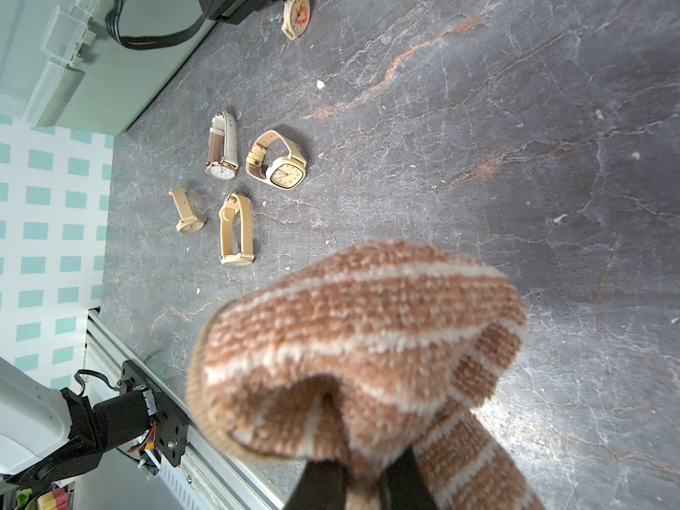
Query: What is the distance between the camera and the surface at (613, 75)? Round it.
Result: Depth: 15 cm.
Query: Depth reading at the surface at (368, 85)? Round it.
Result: Looks like 25 cm.
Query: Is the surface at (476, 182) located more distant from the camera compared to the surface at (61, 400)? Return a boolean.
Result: False
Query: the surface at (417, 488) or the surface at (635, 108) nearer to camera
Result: The nearer one is the surface at (417, 488).
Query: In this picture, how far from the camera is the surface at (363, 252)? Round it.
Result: 7 cm.
